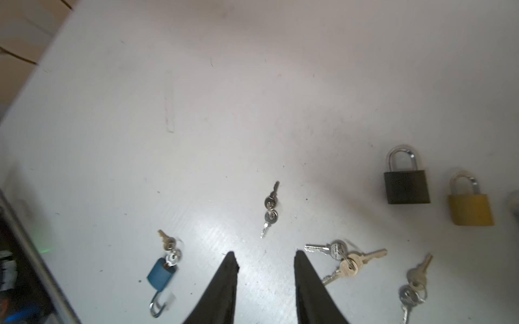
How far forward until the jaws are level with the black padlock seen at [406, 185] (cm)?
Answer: 7.5
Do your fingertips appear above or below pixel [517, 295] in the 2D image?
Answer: above
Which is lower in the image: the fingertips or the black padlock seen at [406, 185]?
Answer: the fingertips
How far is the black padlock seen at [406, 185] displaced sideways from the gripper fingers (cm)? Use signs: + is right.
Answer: 13.0
